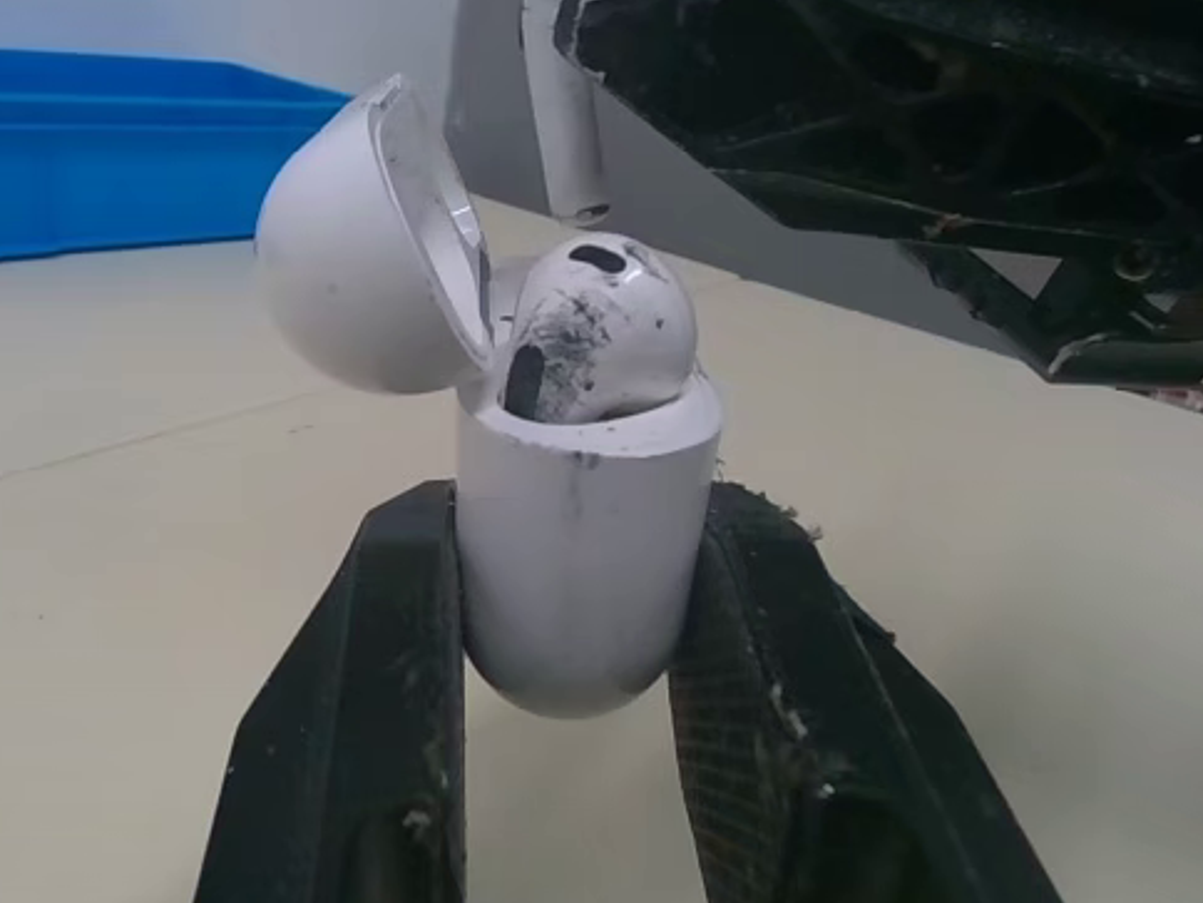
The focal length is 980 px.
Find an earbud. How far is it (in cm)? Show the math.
Position in the image: (605, 319)
Edge pixels: (515, 321), (698, 343)
Apparent span = sqrt((698 - 515)**2 + (343 - 321)**2) = 184 px
Real span ~ 1.4 cm
Depth = focal length * real span / apparent span = 980 * 1.4 / 184 = 7.5 cm
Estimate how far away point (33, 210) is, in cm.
49.4
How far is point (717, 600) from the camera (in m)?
0.072
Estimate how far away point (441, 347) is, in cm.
7.2
